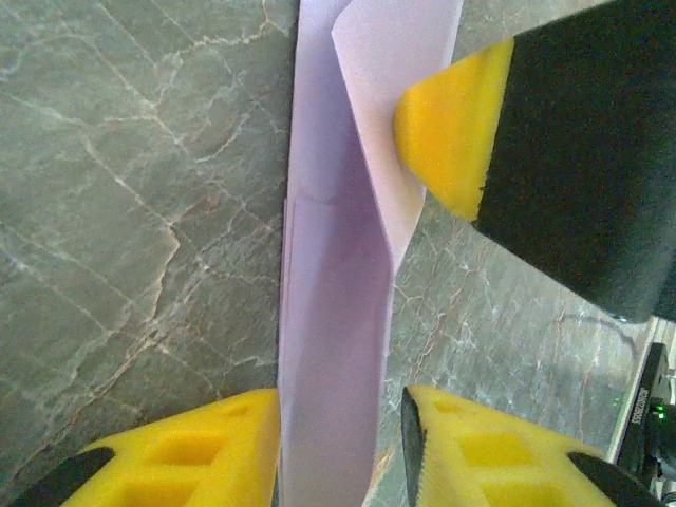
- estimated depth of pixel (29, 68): 69 mm
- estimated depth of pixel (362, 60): 118 mm
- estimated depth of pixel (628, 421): 355 mm
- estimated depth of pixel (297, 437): 105 mm
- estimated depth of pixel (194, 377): 88 mm
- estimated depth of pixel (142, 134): 81 mm
